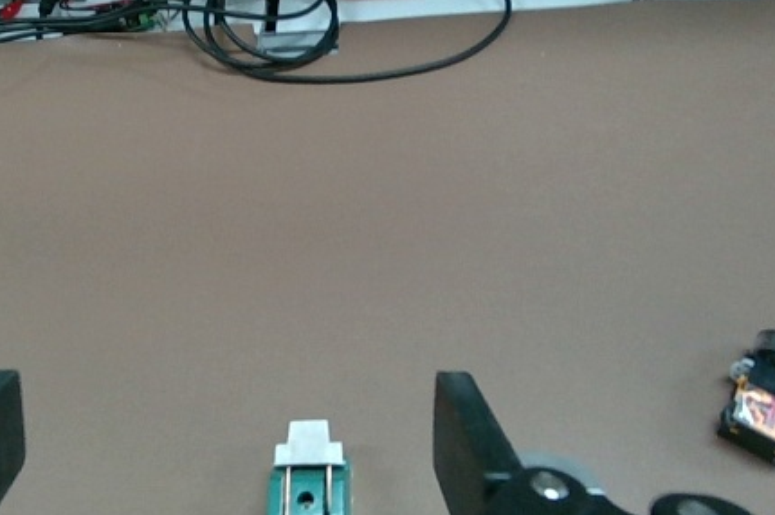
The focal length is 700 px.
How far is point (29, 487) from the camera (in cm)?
43.2
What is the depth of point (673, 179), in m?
0.507
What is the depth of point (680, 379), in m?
0.419
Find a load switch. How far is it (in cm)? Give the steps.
Pixel: (307, 508)
Edge pixels: (267, 499), (350, 499)
Span in the image = 350 - 267 = 83 px
Actual span: about 4.3 cm
Depth = focal length * actual span / span in the image = 700 * 4.3 / 83 = 36.3 cm
